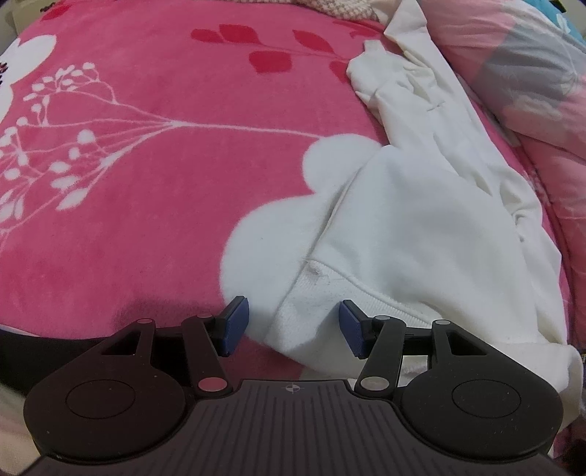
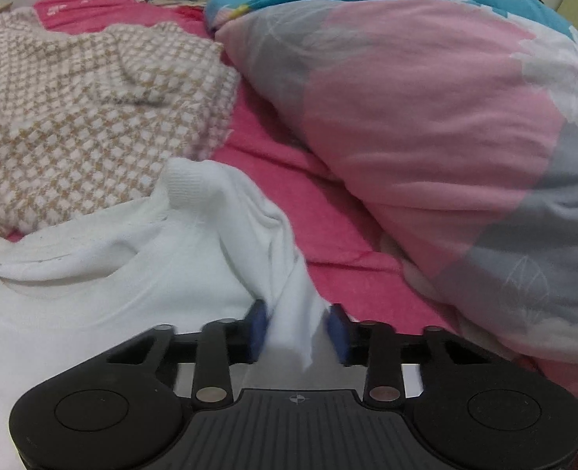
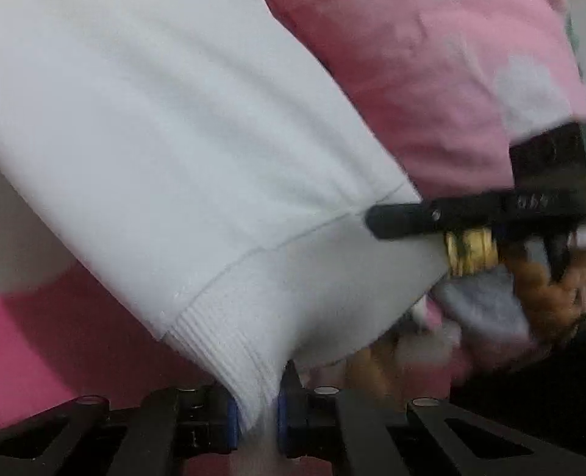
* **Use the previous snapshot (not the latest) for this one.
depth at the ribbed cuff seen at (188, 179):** 6 inches.
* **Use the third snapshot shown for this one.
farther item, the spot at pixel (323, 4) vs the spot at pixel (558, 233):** The spot at pixel (323, 4).
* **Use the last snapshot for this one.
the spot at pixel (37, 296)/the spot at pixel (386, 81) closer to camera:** The spot at pixel (37, 296).
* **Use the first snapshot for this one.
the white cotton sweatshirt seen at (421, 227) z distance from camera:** 5 inches.
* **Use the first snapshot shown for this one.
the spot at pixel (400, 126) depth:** 8 inches.
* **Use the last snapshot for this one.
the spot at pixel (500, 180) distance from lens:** 16 inches.
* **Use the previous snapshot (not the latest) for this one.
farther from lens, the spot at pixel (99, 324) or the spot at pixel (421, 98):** The spot at pixel (421, 98).
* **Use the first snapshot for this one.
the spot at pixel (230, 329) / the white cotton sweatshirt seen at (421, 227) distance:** 4 inches.
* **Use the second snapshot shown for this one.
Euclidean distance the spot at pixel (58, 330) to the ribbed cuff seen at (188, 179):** 4 inches.
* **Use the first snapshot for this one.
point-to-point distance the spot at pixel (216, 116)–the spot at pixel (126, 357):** 7 inches.
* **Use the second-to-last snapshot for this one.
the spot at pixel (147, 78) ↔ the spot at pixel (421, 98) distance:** 8 inches.
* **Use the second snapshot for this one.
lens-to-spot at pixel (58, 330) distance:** 4 inches.
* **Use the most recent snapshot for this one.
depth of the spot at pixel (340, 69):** 16 inches.
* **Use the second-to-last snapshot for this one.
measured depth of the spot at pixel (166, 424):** 2 inches.
